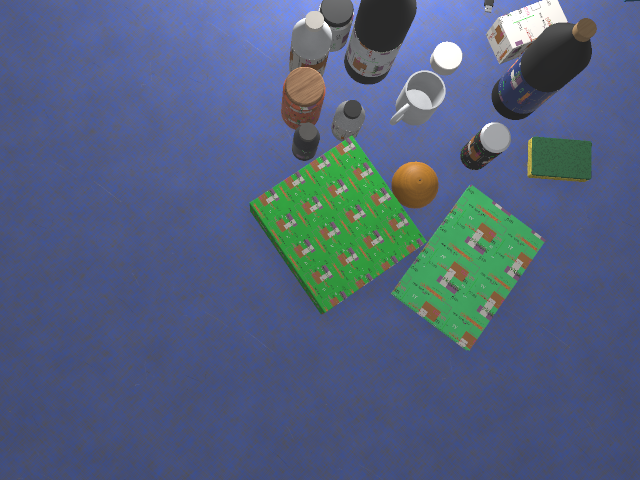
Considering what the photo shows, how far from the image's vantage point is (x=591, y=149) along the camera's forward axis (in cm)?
134.1

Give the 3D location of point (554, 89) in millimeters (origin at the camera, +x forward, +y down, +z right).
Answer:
(1200, -249, 388)

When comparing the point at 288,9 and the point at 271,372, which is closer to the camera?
the point at 271,372

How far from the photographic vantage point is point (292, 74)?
1.191 metres

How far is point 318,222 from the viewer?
122.3 cm

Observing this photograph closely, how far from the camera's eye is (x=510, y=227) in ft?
4.329

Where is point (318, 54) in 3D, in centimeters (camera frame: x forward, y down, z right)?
(120.3, -30.8, -0.2)

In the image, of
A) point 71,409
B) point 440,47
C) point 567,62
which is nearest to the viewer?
point 567,62

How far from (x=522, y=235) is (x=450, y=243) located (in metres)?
0.135

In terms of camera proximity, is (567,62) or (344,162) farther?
(344,162)

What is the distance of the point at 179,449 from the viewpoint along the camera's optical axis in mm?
1237

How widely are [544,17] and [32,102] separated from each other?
3.068 feet

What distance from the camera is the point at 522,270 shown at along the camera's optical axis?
131.0cm

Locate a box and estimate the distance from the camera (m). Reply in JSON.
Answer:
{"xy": [336, 224], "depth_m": 1.224}

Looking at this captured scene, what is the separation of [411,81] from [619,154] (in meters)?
0.428

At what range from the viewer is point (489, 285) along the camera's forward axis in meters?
1.302

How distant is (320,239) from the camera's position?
121.9cm

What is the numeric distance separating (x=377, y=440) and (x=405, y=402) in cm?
8.2
